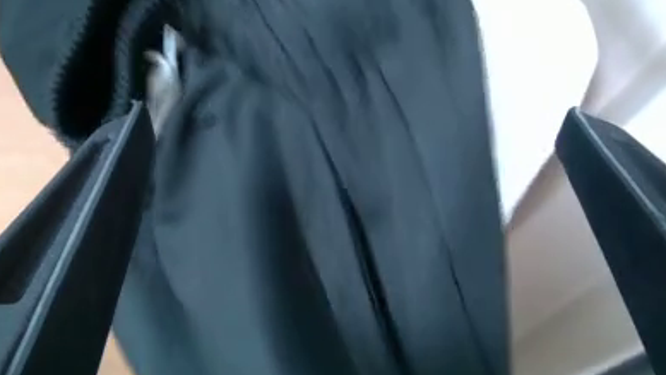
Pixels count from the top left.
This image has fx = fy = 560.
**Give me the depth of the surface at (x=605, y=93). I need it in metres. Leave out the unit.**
0.71

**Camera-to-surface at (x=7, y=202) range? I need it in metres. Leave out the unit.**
1.22

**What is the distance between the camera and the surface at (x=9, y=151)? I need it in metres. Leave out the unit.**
1.29

